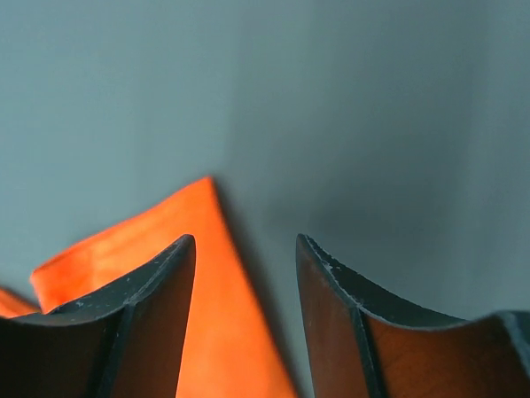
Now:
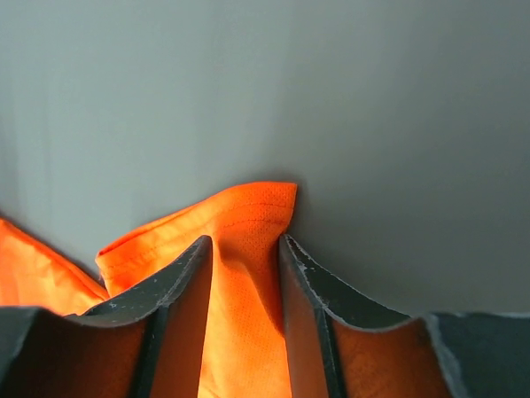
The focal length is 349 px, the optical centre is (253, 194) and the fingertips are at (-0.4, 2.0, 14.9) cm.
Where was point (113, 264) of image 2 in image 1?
[47, 281]
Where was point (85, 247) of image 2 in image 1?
[11, 271]
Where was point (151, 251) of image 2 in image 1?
[85, 267]
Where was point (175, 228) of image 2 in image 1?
[111, 242]
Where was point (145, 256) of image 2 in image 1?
[79, 272]
